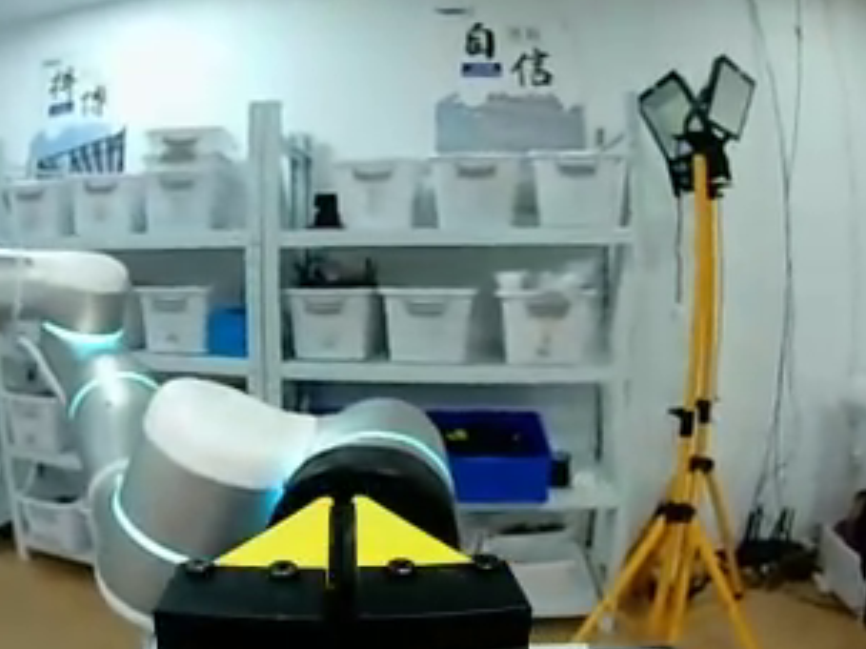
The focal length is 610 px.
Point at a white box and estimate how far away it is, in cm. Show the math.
Location: (427, 318)
Opposite edges: (386, 324), (466, 326)
Apparent size = √((466 - 386)² + (326 - 324)²) = 80 px
True size ≈ 24.5 cm
Depth = focal length × true size / apparent size = 610 × 24.5 / 80 = 186.8 cm
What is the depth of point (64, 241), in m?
2.116
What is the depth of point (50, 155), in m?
2.667
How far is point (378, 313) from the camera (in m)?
1.991
